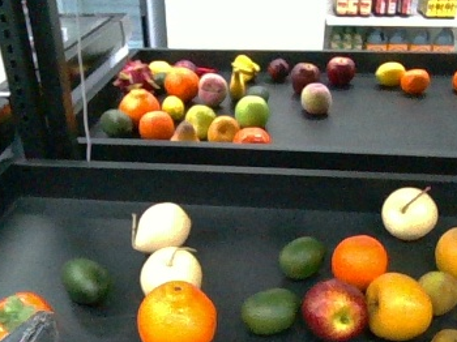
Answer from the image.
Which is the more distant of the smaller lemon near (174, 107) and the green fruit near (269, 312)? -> The smaller lemon is the more distant one.
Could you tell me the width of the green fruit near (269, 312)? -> Probably around 56 mm.
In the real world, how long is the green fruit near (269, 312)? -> Best guess, 79 mm.
